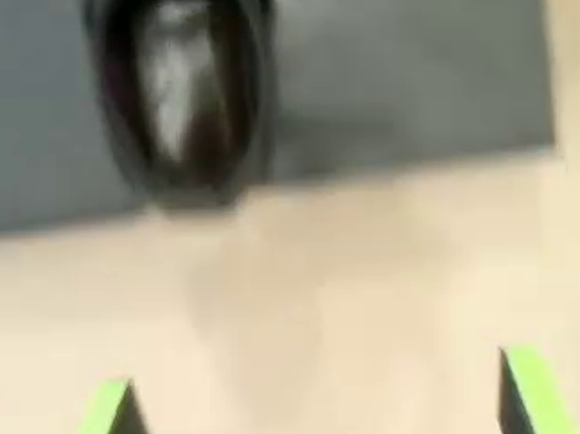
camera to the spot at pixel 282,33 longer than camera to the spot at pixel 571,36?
No.
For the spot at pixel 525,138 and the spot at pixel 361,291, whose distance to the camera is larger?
The spot at pixel 361,291.
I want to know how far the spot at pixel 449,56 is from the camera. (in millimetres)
330 mm.
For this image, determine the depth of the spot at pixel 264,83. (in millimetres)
259 mm.
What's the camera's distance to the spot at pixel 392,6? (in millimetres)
324 mm.
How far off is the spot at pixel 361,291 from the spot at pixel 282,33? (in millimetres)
171 mm.
